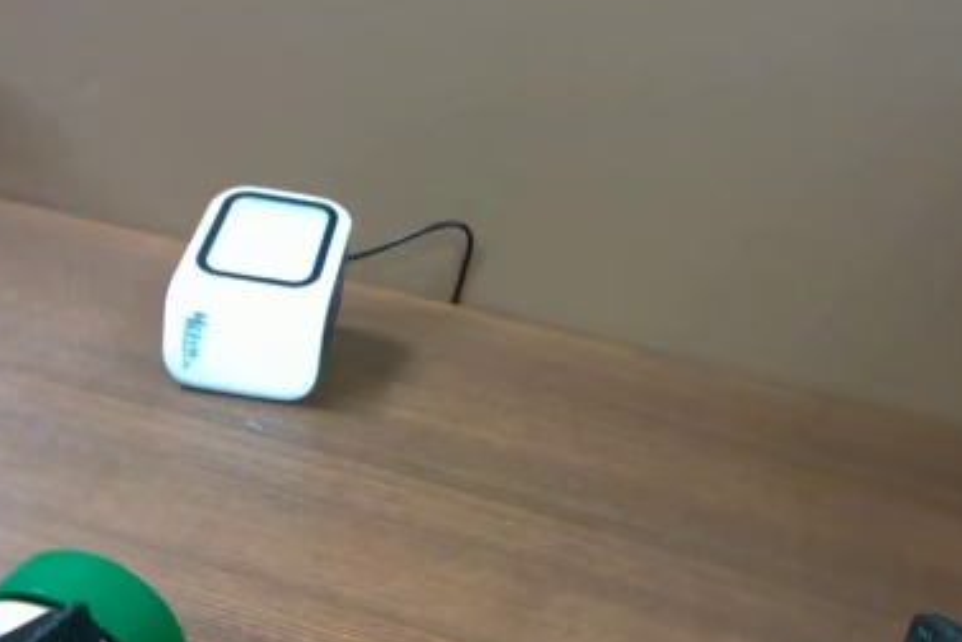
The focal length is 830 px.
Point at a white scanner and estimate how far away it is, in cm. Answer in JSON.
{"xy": [255, 291], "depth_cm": 46.3}
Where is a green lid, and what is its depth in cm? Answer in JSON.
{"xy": [62, 577], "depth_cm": 24.5}
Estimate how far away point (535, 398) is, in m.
0.53
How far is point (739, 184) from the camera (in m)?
0.57
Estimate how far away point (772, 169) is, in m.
0.56
